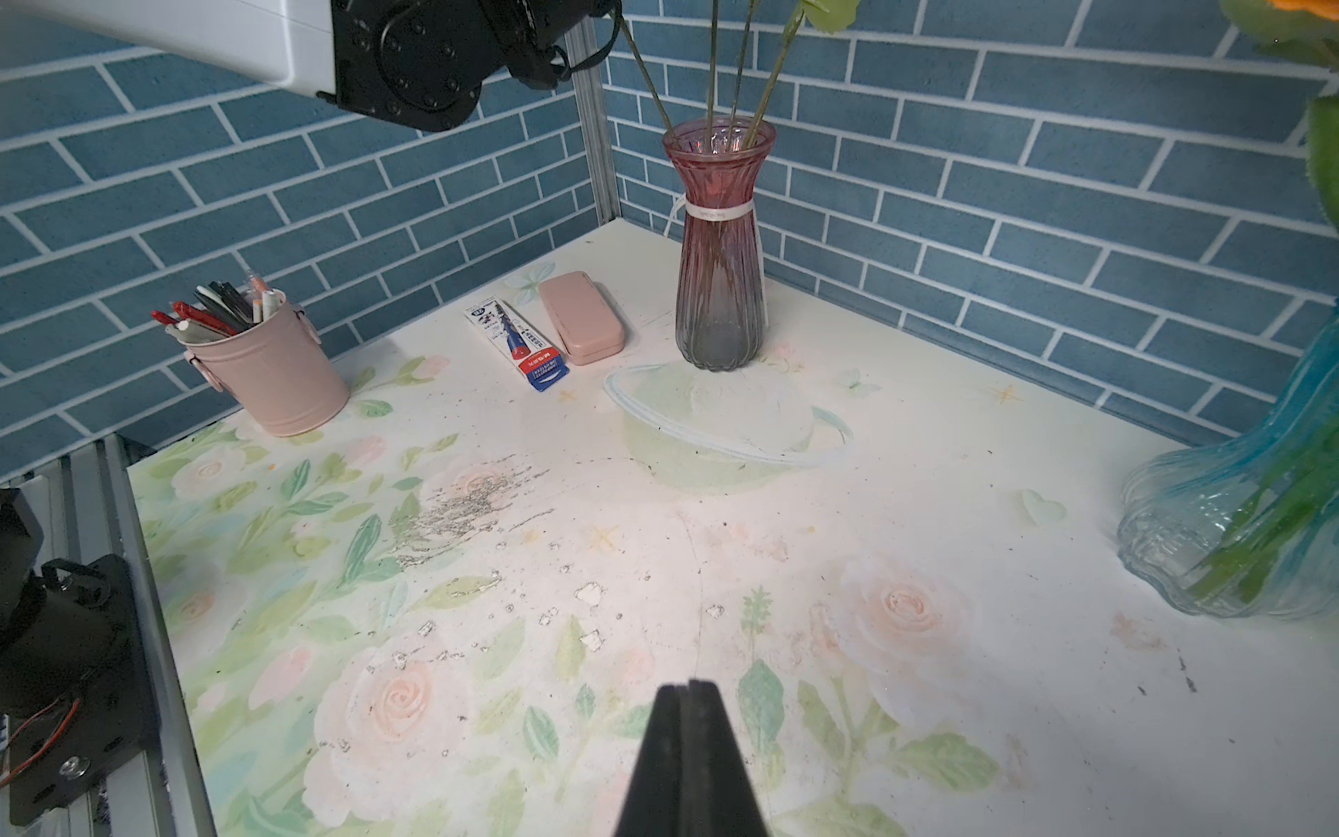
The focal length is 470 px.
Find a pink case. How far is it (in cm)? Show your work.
Pixel: (583, 318)
Edges: (556, 327), (608, 305)
Span in the image = sqrt((608 - 556)^2 + (327 - 305)^2) = 56 px
Real span ≈ 7.0 cm
Distance from the camera = focal length * real span / span in the image = 470 * 7.0 / 56 = 58.8 cm
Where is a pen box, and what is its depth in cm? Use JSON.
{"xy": [495, 318], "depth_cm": 61.8}
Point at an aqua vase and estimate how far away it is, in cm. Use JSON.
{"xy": [1229, 524], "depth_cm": 29.5}
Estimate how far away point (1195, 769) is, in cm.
27.9
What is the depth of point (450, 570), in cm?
39.6
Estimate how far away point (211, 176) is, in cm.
49.4
